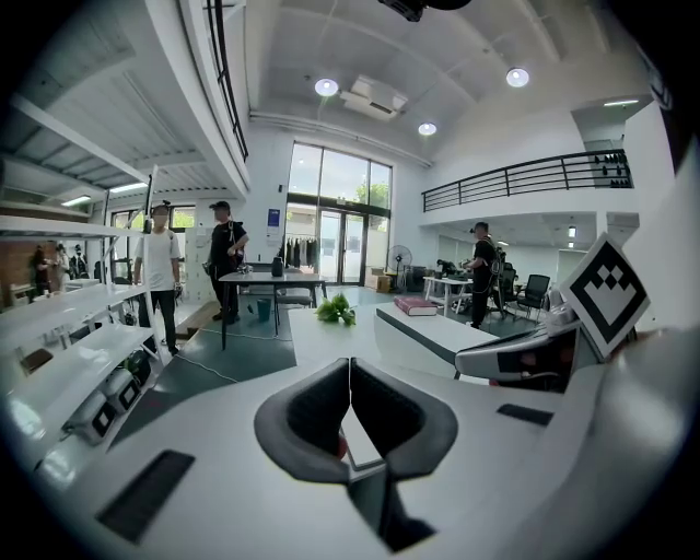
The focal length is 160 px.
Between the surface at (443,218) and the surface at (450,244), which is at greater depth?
the surface at (450,244)
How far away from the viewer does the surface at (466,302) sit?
about 310 centimetres
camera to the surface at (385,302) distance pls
about 389 centimetres
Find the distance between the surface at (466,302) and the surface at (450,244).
about 433 centimetres
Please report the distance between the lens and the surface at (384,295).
about 446 centimetres
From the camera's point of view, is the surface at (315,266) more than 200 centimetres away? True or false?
true
